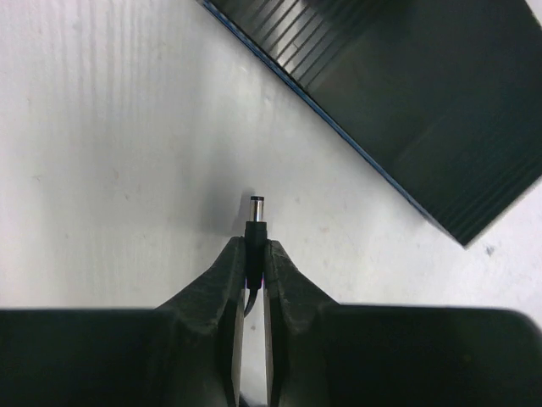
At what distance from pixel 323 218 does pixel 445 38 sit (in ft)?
0.263

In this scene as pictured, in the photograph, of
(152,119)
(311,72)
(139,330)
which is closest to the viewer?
(139,330)

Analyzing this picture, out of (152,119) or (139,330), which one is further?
(152,119)

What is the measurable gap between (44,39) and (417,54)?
12.0 centimetres

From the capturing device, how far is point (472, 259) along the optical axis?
18.3 centimetres

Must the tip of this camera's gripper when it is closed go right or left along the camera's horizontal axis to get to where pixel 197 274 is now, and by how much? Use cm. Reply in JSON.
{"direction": "left", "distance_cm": 2.5}

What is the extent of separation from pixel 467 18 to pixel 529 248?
130 mm

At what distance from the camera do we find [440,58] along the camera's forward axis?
11.4 cm

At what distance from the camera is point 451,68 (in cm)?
11.6

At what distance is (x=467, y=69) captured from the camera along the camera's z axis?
0.116 m

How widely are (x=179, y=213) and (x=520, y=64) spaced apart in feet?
0.428

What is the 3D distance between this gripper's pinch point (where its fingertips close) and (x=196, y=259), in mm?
28

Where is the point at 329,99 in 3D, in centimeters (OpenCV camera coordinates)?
(1.8, -3.2, 11.4)

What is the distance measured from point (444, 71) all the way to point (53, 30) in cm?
12.6

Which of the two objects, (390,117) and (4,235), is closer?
(390,117)

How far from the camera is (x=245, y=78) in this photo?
132mm

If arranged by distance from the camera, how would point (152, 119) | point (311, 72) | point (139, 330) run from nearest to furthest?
point (139, 330) → point (311, 72) → point (152, 119)

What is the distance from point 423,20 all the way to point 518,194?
0.243 ft

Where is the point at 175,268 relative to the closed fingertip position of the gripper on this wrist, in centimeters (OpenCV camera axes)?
(-3.4, 1.0, 0.9)

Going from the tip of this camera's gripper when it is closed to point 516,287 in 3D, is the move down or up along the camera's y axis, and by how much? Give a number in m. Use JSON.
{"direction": "down", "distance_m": 0.026}

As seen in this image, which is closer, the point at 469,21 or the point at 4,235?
the point at 469,21

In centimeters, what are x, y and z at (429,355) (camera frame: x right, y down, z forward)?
(1.4, 1.3, 3.2)

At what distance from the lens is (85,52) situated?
0.121 metres

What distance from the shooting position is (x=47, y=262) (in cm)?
14.8

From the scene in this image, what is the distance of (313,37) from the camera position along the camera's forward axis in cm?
10.6

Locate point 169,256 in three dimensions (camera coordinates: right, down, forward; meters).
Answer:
(-0.043, 0.023, 0.156)

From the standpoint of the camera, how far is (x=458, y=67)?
4.56 inches
